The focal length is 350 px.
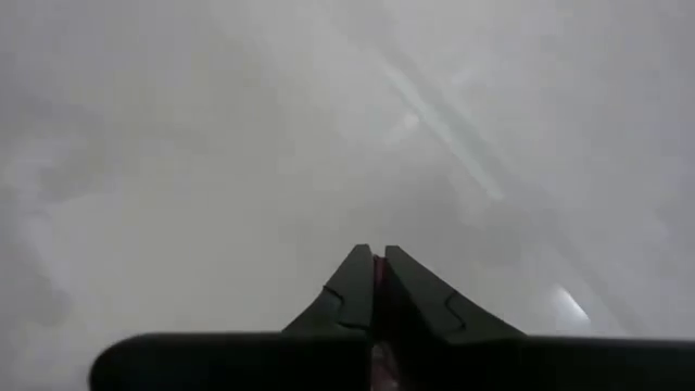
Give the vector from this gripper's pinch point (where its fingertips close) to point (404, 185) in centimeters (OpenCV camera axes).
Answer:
(2.1, -2.6, 9.1)

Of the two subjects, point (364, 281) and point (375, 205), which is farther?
point (375, 205)

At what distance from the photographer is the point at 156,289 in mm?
235

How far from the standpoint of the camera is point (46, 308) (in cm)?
25.4

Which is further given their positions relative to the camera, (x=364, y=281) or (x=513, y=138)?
(x=513, y=138)

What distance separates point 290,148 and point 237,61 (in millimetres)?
64

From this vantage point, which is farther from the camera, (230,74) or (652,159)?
(230,74)

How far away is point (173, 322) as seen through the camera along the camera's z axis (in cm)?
23.4

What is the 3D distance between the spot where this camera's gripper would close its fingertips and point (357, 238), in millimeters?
98

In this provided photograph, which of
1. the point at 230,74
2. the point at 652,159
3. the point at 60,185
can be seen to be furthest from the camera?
the point at 60,185

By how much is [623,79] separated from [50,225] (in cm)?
37.0

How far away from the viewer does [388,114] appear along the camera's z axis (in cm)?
20.1

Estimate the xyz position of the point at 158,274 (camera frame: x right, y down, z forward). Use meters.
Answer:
(-0.128, 0.051, 0.234)

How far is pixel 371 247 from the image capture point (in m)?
0.206

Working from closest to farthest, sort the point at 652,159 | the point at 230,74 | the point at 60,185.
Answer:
the point at 652,159 → the point at 230,74 → the point at 60,185

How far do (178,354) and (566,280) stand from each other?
8.02 inches

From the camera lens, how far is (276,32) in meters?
0.211

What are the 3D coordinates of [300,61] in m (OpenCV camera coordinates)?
(-0.029, -0.081, 0.209)

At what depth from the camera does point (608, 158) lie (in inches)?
7.08

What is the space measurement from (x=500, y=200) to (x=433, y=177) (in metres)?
0.037

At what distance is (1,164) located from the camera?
0.256 metres

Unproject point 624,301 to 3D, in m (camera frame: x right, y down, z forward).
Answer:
(0.144, 0.054, 0.181)

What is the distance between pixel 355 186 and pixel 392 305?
12.3 centimetres

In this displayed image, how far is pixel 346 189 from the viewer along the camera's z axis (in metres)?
0.207

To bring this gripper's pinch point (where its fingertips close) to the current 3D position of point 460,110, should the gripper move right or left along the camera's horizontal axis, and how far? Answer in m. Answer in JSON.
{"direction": "right", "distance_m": 0.051}

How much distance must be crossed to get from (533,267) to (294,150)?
5.90 inches

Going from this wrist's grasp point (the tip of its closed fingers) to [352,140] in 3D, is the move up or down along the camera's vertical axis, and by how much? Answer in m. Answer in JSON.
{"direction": "up", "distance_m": 0.052}
